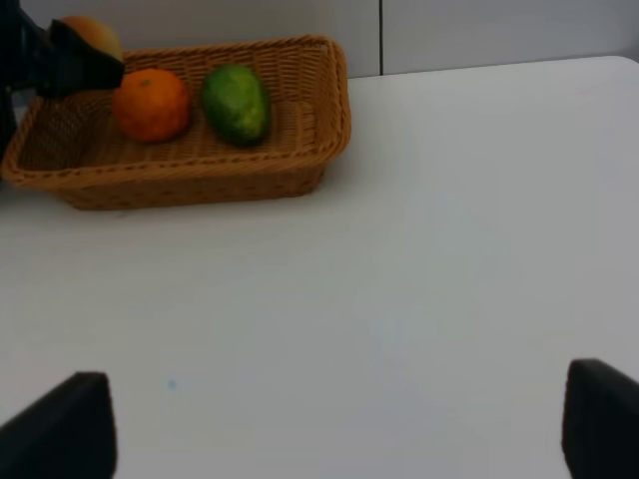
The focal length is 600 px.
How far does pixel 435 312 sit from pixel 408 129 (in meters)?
0.226

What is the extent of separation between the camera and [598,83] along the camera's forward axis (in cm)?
61.8

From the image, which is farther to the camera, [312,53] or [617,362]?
[312,53]

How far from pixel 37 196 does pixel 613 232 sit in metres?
0.506

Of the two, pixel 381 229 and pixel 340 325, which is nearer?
pixel 340 325

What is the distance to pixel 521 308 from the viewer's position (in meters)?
0.434

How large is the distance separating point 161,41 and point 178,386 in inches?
14.99

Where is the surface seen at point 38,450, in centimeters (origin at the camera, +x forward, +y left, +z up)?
(9.2, 4.2, -3.1)

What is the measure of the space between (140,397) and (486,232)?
292mm

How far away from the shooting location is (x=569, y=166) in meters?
0.536

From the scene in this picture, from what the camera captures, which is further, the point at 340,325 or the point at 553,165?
the point at 553,165

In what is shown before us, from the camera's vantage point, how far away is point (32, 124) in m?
0.537

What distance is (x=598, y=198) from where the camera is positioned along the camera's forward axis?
50.6 centimetres

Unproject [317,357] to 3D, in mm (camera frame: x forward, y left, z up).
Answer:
(418, 0, -79)

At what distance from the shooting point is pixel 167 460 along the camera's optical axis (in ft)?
1.229

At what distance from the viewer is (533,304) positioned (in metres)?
0.436

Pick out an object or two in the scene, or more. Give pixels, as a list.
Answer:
- bun (90, 36)

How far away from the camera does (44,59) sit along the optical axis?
448mm
